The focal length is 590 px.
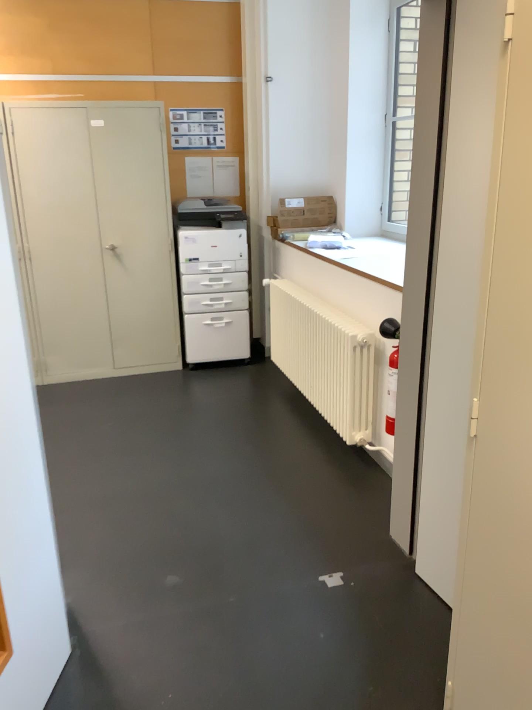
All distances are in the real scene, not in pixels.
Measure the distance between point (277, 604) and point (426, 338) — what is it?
1.07 metres

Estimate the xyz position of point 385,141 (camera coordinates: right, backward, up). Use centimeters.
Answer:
(87, -429, 148)

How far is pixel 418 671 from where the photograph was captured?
1827 millimetres

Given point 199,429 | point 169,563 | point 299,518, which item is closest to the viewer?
point 169,563

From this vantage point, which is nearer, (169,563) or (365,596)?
(365,596)

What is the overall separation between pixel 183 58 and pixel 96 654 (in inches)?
157

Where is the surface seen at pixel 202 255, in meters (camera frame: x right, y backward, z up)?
(-0.45, -4.28, 0.66)

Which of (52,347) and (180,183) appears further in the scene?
(180,183)

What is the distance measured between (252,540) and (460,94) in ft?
5.96

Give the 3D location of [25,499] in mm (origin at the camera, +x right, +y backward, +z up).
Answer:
(-642, -1589, -406)

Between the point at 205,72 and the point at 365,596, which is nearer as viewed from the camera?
the point at 365,596

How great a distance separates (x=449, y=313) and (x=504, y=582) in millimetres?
823

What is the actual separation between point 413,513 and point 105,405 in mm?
2315

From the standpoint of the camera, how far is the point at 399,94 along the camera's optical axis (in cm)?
427

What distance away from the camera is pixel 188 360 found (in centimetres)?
448

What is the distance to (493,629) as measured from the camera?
1.31 metres

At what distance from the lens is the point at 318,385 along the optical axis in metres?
3.40

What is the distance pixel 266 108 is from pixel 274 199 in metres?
0.65

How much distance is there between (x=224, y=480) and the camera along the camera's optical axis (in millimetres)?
2955

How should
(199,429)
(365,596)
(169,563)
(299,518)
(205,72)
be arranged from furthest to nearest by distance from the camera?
(205,72) > (199,429) > (299,518) > (169,563) > (365,596)

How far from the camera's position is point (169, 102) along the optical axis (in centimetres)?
445

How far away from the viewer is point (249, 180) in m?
4.62

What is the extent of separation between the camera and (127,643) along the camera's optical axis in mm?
1942
